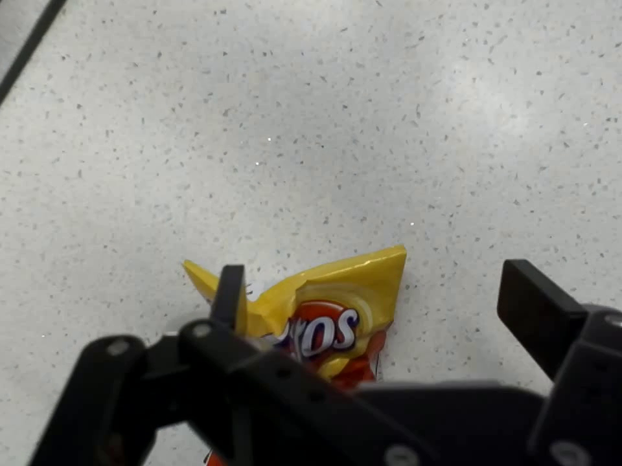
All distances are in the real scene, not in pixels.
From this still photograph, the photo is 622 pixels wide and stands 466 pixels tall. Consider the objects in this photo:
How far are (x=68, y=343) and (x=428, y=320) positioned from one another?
0.211 meters

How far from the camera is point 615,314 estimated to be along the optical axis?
123 mm

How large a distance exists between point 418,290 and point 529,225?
0.068 meters

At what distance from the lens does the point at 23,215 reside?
10.52 inches

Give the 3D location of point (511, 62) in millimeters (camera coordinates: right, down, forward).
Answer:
(104, -89, 254)

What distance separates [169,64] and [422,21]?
0.137 meters

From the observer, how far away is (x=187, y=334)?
11.2cm

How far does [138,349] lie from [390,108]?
0.643ft

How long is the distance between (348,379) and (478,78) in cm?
17.2

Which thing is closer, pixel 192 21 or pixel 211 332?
pixel 211 332

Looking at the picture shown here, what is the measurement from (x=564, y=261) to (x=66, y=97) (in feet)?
0.944

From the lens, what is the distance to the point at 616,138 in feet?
0.844

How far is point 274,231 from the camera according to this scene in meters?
0.266

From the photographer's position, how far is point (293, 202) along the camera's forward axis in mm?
264

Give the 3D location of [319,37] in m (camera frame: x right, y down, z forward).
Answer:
(0.004, -0.104, 0.254)

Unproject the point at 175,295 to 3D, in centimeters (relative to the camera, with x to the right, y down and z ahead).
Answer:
(-7.8, 3.6, 27.1)

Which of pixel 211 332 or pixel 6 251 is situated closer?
pixel 211 332

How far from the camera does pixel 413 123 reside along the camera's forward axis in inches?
10.16

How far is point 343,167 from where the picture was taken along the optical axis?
0.261 m

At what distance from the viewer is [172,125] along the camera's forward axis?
0.260 metres

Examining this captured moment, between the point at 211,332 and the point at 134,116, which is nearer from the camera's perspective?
the point at 211,332
